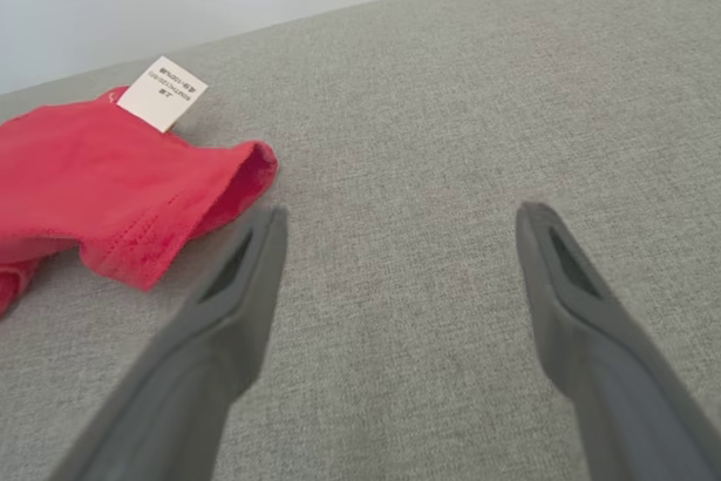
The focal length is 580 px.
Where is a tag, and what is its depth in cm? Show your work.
Location: (168, 88)
Edges: (139, 118), (184, 70)
Size in the image = sqrt((184 - 139)**2 + (118 - 70)**2) = 66 px
True size ~ 3.0 cm
Distance from the camera = focal length * true size / size in the image = 580 * 3.0 / 66 = 26.4 cm
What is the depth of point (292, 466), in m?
0.160
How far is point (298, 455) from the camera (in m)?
0.162
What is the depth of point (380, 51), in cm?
33.9
